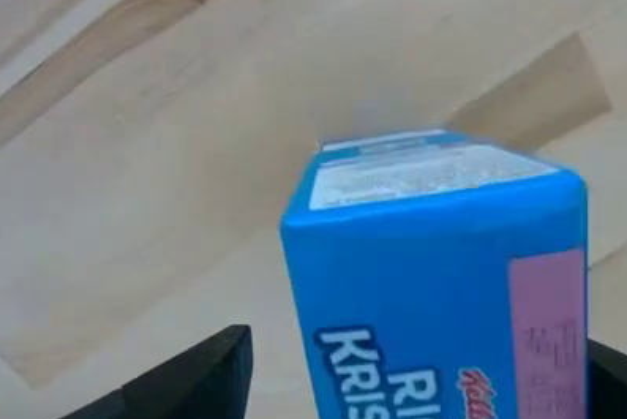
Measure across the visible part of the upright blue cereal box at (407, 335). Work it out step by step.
Real span: about 4.4 cm
Endpoints: (302, 335), (586, 335)
Span in pixels = 586 - 302 = 284 px
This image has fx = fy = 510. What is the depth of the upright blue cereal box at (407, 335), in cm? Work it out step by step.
Depth = focal length * real span / span in pixels = 510 * 4.4 / 284 = 7.9 cm
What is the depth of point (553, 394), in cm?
8.2
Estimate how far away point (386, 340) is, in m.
0.08
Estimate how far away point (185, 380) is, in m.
0.08
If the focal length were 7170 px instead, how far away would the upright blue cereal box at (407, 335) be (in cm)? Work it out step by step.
Depth = focal length * real span / span in pixels = 7170 * 4.4 / 284 = 111.1 cm
